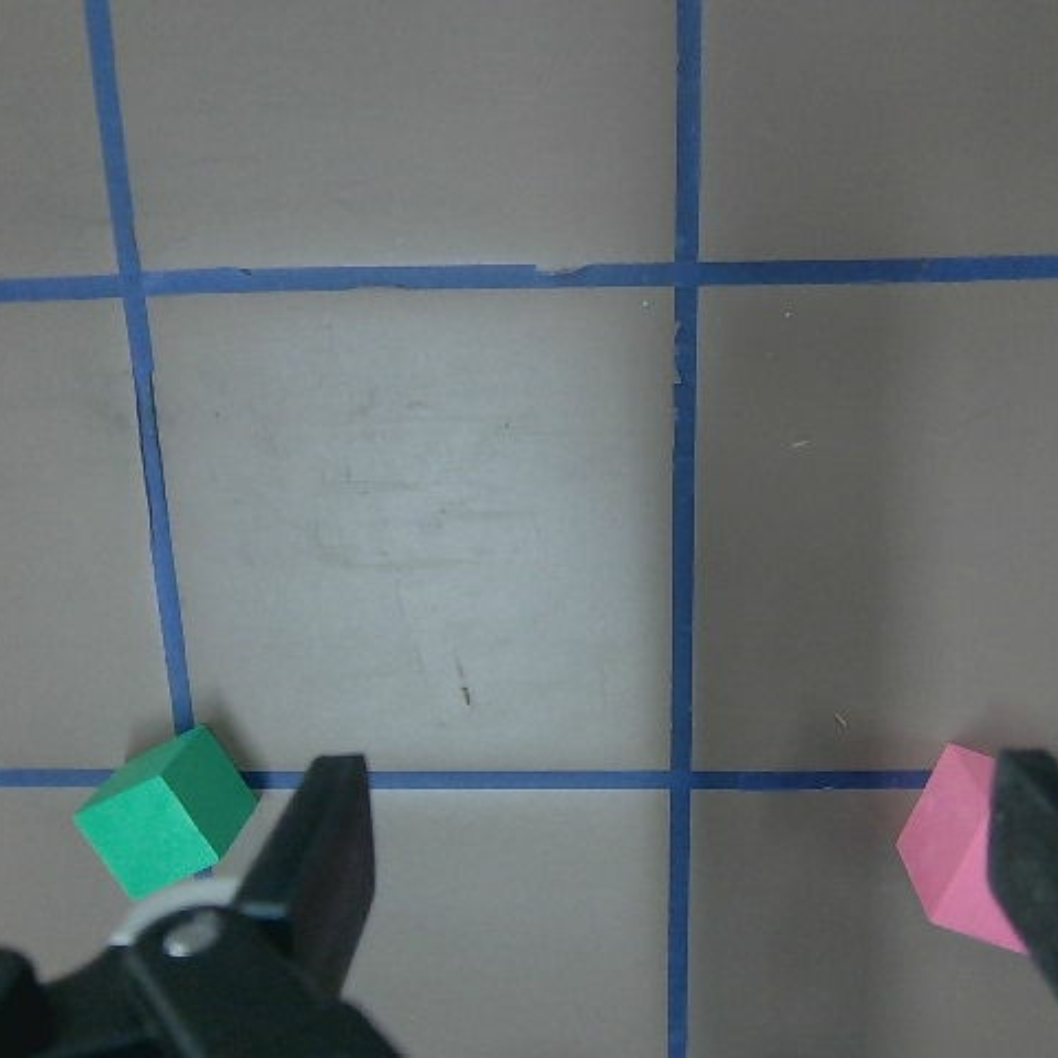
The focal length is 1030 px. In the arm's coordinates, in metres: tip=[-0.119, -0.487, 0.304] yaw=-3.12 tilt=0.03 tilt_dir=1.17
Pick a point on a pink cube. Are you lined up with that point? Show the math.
Pink cube: at (942, 843)
Spot straight below the gripper: (653, 454)
Offset right in the image ~ 0.124 m
Offset up in the image ~ -0.170 m
Image right, in the arm's axes = (cos(yaw), sin(yaw)) = (cos(-3.12), sin(-3.12)) = (-1.000, -0.022)
Image up, in the arm's axes = (-sin(yaw), cos(yaw)) = (0.022, -1.000)
Move = offset right * image right + offset up * image up = 0.124 * (-1.000, -0.022) + (-0.170) * (0.022, -1.000) = (-0.128, 0.167) m
Goal = tip + move = (-0.119, -0.487) + (-0.128, 0.167) = (-0.247, -0.320) m
Length of the move = sqrt((-0.128)**2 + 0.167**2) = 0.210 m
Lined up (within 0.02 m)? 0.210 >= 0.02, so no
